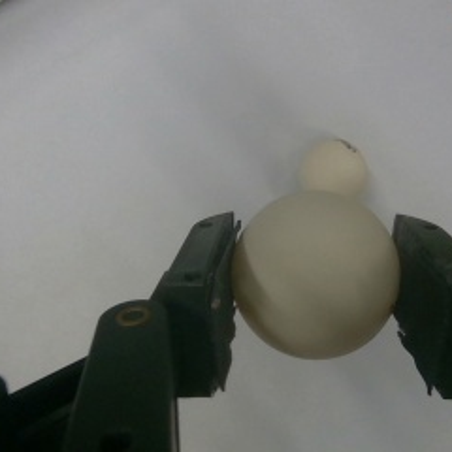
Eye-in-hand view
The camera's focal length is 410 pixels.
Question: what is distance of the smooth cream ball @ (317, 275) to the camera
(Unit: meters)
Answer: Looking through the camera, the smooth cream ball @ (317, 275) is about 0.087 meters away.

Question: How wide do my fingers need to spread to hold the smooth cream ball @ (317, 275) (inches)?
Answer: A gripper closing on the smooth cream ball @ (317, 275) needs an opening of about 1.5 inches.

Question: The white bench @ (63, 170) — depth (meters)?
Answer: The white bench @ (63, 170) is at a depth of 0.242 meters.

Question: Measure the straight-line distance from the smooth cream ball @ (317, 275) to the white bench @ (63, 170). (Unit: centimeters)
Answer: The smooth cream ball @ (317, 275) and the white bench @ (63, 170) sit about 20.9 centimeters from each other.

